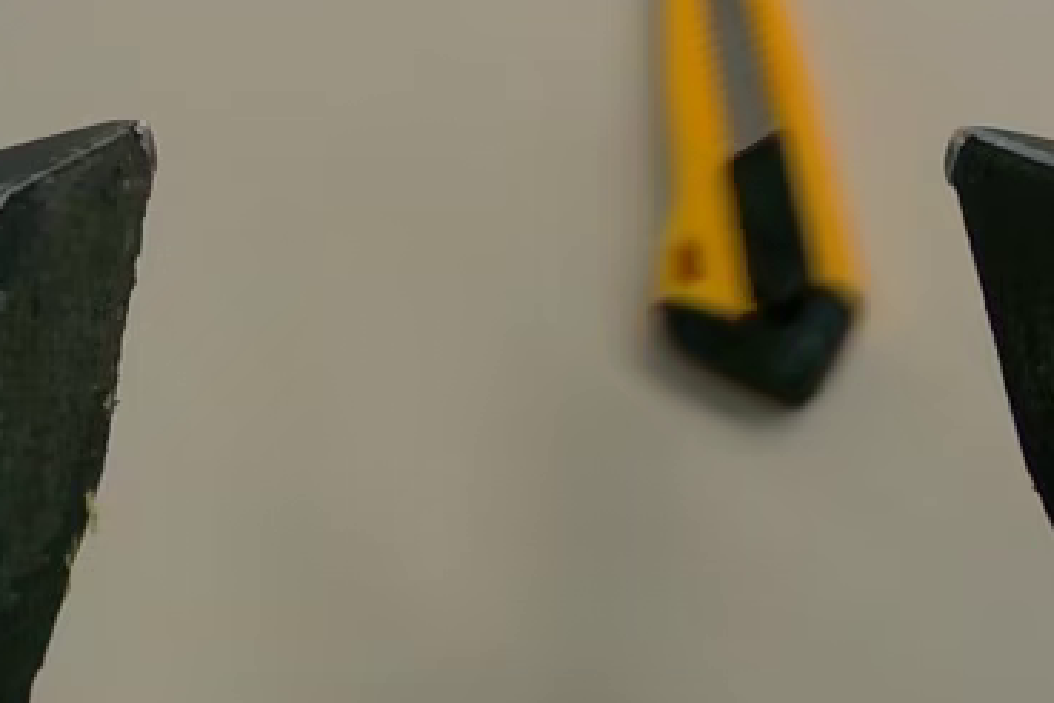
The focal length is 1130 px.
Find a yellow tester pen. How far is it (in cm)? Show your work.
Location: (755, 255)
Endpoints: (669, 152), (829, 152)
Size in the image = 829 - 669 = 160 px
Physical size ≈ 3.0 cm
Distance = focal length * physical size / size in the image = 1130 * 3.0 / 160 = 21.2 cm
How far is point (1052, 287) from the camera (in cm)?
8.3
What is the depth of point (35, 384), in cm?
7.2
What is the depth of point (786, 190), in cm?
20.8
